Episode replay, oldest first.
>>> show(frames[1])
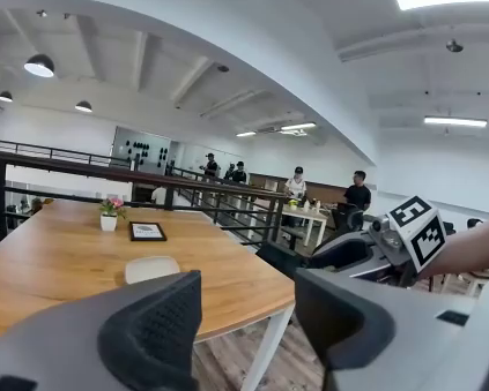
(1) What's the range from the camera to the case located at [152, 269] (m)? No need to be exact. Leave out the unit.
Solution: 0.4
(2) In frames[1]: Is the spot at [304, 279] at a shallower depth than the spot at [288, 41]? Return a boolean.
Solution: true
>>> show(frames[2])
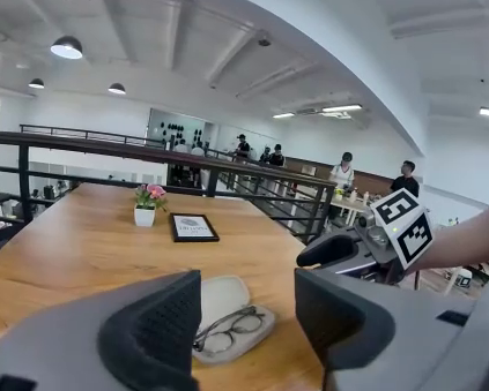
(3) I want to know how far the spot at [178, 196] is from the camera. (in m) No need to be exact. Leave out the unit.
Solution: 0.9
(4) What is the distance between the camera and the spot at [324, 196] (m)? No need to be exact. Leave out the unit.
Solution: 1.8
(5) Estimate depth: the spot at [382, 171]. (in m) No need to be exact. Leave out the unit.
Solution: 3.8
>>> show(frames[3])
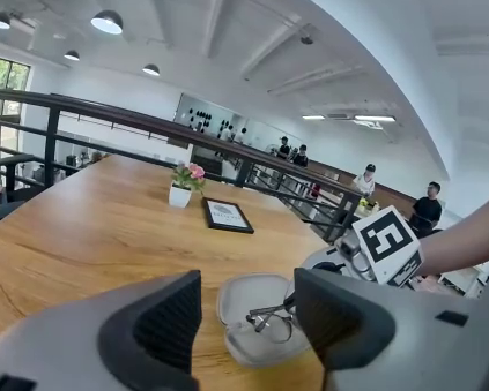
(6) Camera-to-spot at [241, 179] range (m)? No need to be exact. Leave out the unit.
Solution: 1.1
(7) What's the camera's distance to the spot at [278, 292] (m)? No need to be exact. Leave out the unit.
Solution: 0.3
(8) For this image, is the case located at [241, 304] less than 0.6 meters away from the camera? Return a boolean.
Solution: true
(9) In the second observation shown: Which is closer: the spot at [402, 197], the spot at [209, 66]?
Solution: spot at [402, 197]
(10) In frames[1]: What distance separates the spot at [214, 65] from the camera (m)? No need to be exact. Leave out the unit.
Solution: 3.3
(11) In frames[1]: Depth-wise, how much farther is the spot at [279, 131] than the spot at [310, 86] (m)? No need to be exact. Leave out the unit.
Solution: 3.1
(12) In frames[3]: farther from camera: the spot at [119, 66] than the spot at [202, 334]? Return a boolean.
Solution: true
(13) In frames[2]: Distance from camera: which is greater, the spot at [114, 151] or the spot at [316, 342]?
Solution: spot at [114, 151]
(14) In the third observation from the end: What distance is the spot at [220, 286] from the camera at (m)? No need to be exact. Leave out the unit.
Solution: 0.5
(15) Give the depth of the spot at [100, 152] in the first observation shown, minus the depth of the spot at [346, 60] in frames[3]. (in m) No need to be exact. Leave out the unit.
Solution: 1.9
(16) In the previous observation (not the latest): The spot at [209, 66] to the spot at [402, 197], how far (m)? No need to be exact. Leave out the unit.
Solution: 5.8
